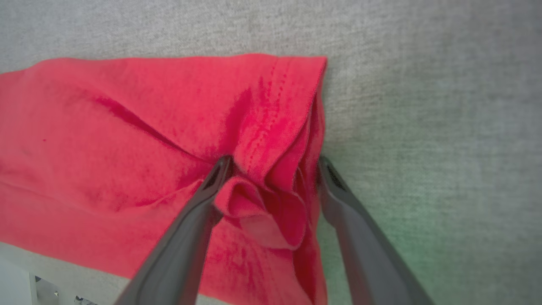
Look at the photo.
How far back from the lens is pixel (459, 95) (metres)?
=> 0.073 m
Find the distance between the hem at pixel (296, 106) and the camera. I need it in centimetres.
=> 8.6 cm
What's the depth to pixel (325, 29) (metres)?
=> 0.084 m
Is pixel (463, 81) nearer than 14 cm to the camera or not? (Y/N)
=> Y
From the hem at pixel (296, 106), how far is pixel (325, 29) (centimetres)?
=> 3.3 cm
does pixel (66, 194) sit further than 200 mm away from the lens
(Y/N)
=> N
